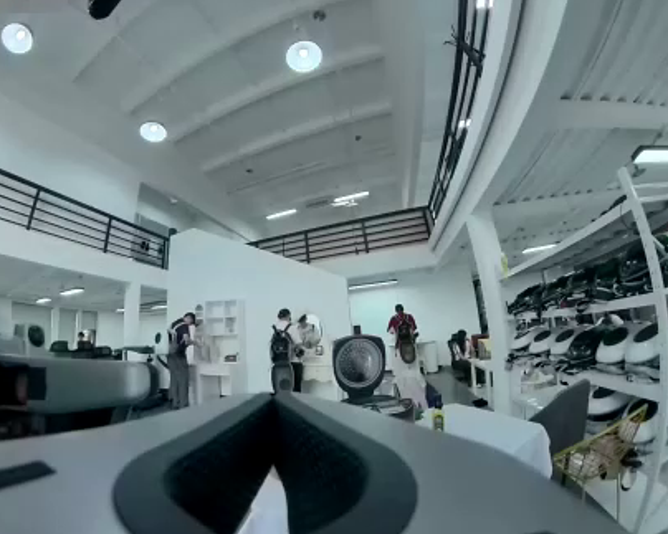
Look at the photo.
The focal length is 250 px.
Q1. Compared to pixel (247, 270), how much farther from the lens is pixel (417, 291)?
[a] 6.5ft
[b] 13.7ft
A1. a

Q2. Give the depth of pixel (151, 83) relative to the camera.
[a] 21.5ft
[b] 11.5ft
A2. b

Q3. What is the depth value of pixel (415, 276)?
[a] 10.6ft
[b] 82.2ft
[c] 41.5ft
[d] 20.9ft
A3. d

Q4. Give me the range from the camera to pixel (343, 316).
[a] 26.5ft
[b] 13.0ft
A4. b

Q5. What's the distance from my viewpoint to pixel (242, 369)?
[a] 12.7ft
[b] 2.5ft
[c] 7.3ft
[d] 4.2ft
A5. a

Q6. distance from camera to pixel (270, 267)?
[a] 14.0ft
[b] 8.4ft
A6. a

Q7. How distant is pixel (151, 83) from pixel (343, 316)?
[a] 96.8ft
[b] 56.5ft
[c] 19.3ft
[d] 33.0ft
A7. c

